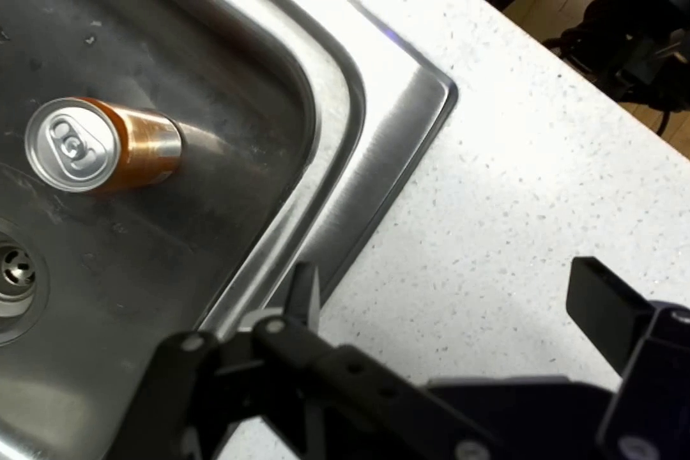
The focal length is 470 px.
Prompt: The can located at (103, 147): how wide (millimeters)? No need to be exact.
Response: 51 mm

Prompt: Report the longest visible dimension of the can located at (103, 147). In millimeters, please. No need to be exact.
Response: 105 mm

